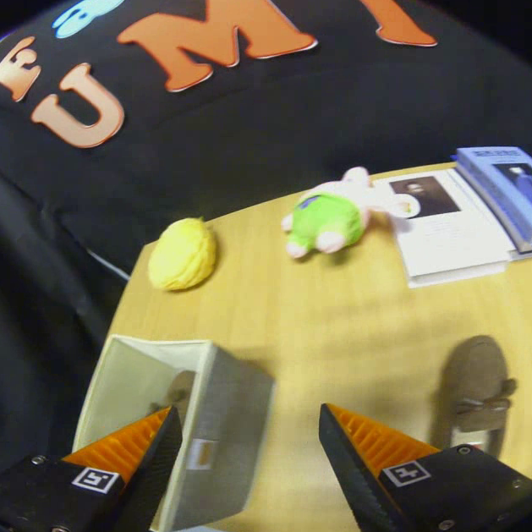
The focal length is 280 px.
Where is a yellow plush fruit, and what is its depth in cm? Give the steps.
Position in the image: (185, 250)
Edge pixels: (150, 254), (216, 254)
Span in the image = 216 − 150 = 66 px
Real span ≈ 14.1 cm
Depth = focal length × real span ÷ span in the image = 280 × 14.1 ÷ 66 = 59.8 cm
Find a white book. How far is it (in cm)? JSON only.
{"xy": [456, 246], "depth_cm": 33.0}
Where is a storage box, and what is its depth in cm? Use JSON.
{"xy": [151, 373], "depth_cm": 41.4}
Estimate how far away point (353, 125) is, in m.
0.51
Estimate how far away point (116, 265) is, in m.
1.14
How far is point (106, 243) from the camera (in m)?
1.01
